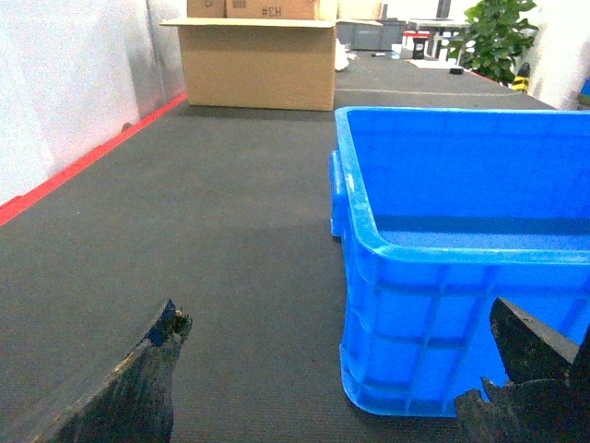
**Question:** I'd like to know how much farther the white wall at x=64, y=92 is than the box at x=415, y=314 from where the camera is.
[A] 27 centimeters [B] 53 centimeters
**Answer:** [B] 53 centimeters

**Question:** depth of pixel x=321, y=89
[A] 186 centimeters [B] 111 centimeters [C] 311 centimeters
**Answer:** [B] 111 centimeters

**Question:** the depth at pixel x=434, y=392?
[A] 29 centimeters [B] 62 centimeters [C] 135 centimeters [D] 294 centimeters
**Answer:** [A] 29 centimeters

**Question:** How much distance separates the camera from pixel x=117, y=284?
[A] 22 centimeters [B] 11 centimeters [C] 44 centimeters [D] 5 centimeters
**Answer:** [C] 44 centimeters

**Question:** Which is the more faraway one, pixel x=114, y=360 or pixel x=312, y=101?
[A] pixel x=114, y=360 [B] pixel x=312, y=101
**Answer:** [B] pixel x=312, y=101

**Question:** What distance is pixel x=298, y=294 from the camera at?
[A] 43 centimeters [B] 22 centimeters
**Answer:** [A] 43 centimeters

**Question:** how far between the white wall at x=64, y=92 and the box at x=415, y=314
[A] 51 centimeters [B] 85 centimeters [C] 141 centimeters [D] 234 centimeters
**Answer:** [B] 85 centimeters

